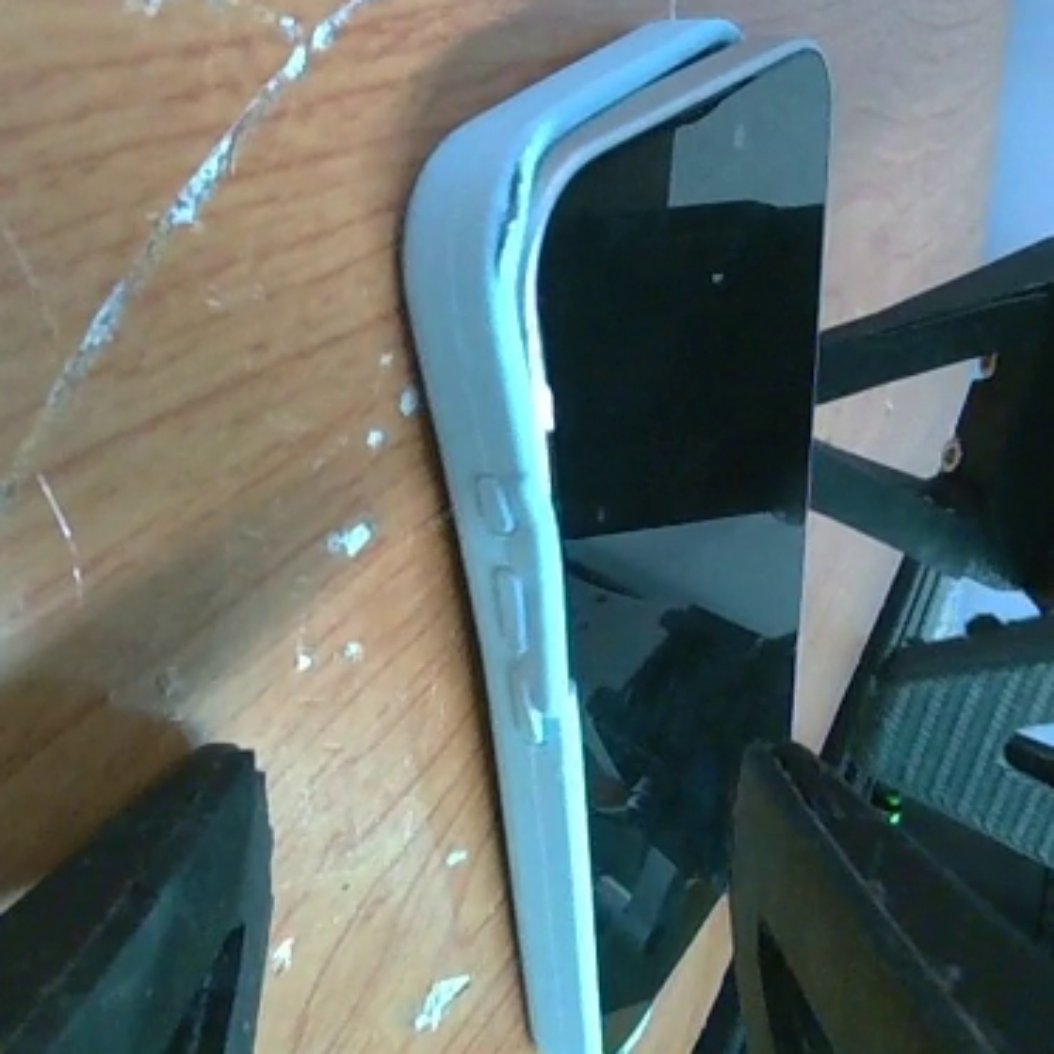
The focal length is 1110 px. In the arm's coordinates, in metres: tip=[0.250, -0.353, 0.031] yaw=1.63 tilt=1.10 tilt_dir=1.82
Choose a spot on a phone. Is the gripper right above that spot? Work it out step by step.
Phone: at (611, 255)
Spot straight below the gripper: (295, 746)
Error right in the picture ≈ 0.034 m
Error up in the picture ≈ 0.043 m
Picture right, in the arm's axes = (cos(yaw), sin(yaw)) = (cos(1.63), sin(1.63)) = (-0.059, 0.998)
Picture up, in the arm's axes = (-sin(yaw), cos(yaw)) = (-0.998, -0.059)
Move = error right · picture right + error up · picture up = 0.034 · (-0.059, 0.998) + 0.043 · (-0.998, -0.059) = (-0.045, 0.031) m
Goal = tip + move = (0.250, -0.353) + (-0.045, 0.031) = (0.205, -0.322) m
Distance to move = √((-0.045)² + 0.031²) = 0.055 m
Lined up (within 0.02 m)? 0.055 ≥ 0.02, so no
